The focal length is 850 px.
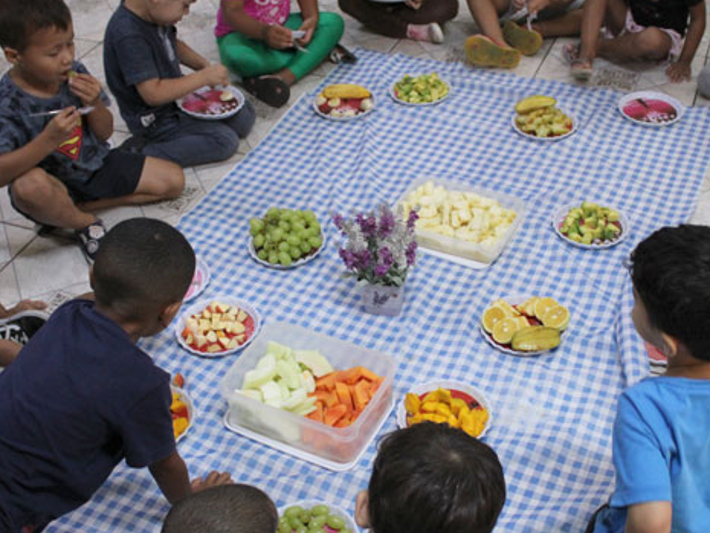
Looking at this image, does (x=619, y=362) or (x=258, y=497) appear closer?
(x=258, y=497)

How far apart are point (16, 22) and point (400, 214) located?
1.34 metres

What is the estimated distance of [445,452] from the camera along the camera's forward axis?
1.44m

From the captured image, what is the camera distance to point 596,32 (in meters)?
3.91

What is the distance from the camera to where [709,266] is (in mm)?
1542

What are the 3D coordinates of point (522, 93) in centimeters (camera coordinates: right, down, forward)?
(77, -79, 384)

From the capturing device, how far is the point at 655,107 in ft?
11.9

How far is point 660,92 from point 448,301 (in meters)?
1.68

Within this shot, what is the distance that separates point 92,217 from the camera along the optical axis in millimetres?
3196

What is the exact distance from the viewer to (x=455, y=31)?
4.40 m

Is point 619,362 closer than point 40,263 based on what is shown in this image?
Yes

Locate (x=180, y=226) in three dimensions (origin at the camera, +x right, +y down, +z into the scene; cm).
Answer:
(-64, -15, 321)

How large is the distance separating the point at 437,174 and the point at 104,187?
127 centimetres

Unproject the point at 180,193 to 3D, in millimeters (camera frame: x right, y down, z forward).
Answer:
(-684, -288, 3409)

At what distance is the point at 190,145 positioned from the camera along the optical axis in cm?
349

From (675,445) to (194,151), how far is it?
2442 millimetres

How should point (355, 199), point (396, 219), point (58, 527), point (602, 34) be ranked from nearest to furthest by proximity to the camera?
point (58, 527), point (396, 219), point (355, 199), point (602, 34)

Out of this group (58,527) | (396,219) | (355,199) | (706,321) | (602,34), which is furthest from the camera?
(602,34)

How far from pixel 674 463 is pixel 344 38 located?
10.8 ft

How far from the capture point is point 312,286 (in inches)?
114

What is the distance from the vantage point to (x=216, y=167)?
11.7 ft

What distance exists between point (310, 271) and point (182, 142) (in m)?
0.92

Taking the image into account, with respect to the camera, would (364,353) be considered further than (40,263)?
No
